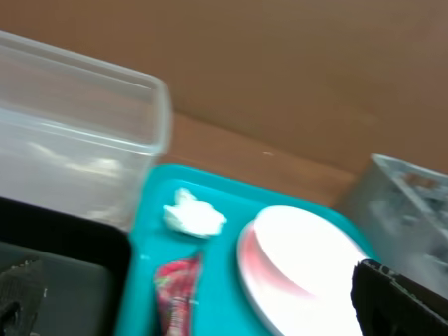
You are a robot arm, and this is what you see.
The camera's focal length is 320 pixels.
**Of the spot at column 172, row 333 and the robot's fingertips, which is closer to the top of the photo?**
the robot's fingertips

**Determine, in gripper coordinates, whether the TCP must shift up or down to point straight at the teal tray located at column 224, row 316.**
down

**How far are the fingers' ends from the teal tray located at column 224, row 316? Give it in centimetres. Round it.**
21

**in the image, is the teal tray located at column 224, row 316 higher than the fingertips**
no

